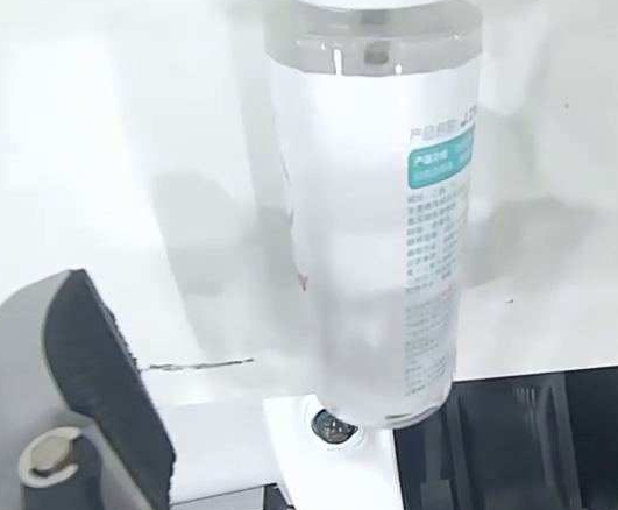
**Question:** Need depth of point <389, 294> from the camera. (in millimetres) Format: JSON
**Answer:** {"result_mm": 114}

**Question:** Give me the direct distance from point <29, 84> to point <483, 426>. (in millimetres) Format: JSON
**Answer:** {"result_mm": 672}

**Question:** Depth reading at point <483, 426>? (in millimetres) Format: JSON
**Answer:** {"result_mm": 682}

**Question:** How far away from the viewer does point <297, 99> sit? (in millimetres) Format: JSON
**Answer:** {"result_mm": 98}

**Question:** Camera-to-point <29, 84> range? (in millimetres) Format: JSON
**Answer:** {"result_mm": 129}

**Question:** Depth ordering question: point <375, 163> in front of point <581, 239> relative to the camera? Format: JSON
**Answer:** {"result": true}

